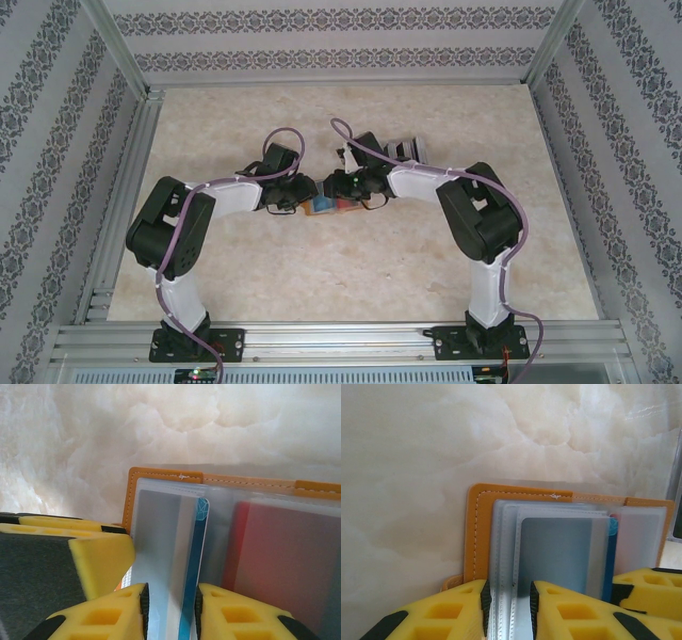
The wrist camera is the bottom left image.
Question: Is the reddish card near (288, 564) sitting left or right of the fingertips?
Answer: right

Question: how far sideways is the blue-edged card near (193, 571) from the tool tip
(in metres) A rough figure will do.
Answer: right: 0.01 m

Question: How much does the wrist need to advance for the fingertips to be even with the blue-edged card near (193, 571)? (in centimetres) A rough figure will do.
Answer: around 1 cm

